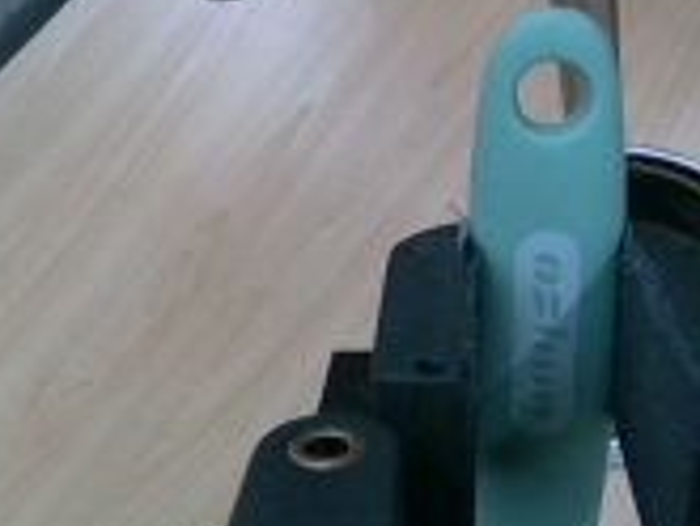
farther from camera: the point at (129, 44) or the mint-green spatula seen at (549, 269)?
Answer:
point at (129, 44)
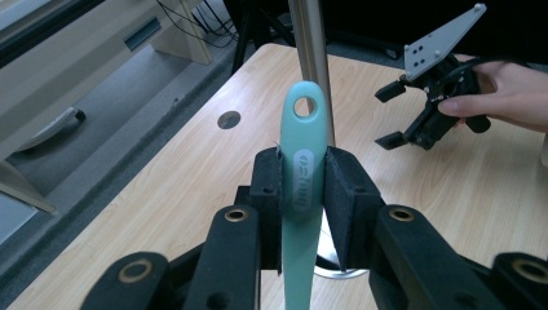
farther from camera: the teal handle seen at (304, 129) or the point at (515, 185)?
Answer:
point at (515, 185)
